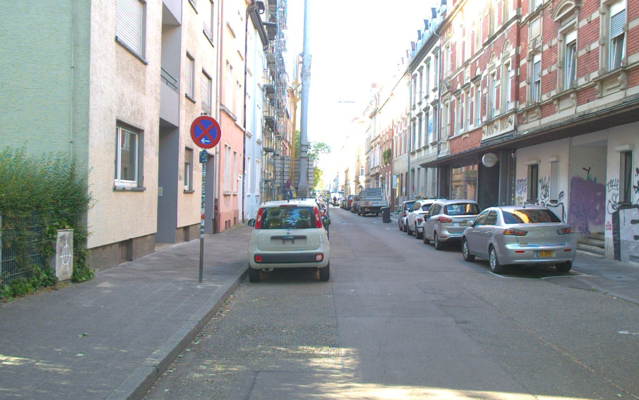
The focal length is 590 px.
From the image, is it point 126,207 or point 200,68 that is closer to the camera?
point 126,207

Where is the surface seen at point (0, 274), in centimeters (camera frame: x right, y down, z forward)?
(-406, 90, 750)

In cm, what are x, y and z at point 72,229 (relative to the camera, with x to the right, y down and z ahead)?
(-397, 46, 947)

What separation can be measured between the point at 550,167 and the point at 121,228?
48.3 ft

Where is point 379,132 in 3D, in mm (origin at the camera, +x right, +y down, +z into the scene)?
(7709, -8225, 75085)

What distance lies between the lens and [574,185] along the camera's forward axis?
18.7 metres

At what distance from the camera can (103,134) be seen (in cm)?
1082

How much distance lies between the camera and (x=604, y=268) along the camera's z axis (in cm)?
1372

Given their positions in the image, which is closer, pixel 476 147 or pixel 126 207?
pixel 126 207

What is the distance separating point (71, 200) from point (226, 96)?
1624 cm

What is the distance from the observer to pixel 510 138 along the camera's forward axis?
2069 centimetres

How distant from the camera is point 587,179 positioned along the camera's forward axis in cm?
1863

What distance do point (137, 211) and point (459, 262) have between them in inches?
320

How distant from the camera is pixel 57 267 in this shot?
29.5 feet

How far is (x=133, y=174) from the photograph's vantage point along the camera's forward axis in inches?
527

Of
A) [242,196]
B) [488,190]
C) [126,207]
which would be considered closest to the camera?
[126,207]

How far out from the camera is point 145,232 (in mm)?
13705

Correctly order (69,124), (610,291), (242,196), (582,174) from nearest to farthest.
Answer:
(69,124) < (610,291) < (582,174) < (242,196)

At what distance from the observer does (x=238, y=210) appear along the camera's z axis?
2988 cm

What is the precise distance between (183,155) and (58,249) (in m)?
8.76

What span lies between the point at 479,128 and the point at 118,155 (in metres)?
21.2

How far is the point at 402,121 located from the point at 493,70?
28815 millimetres

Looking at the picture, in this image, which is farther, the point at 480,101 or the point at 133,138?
the point at 480,101
